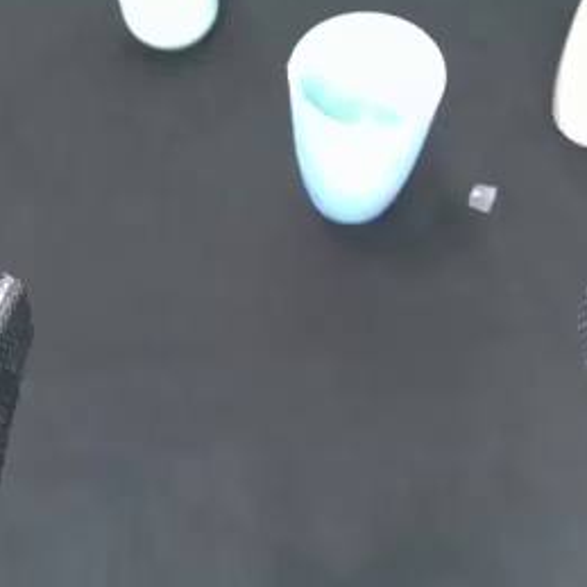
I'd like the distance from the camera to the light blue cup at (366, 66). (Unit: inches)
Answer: around 15.8 inches
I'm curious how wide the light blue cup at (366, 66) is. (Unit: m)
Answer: around 0.069 metres
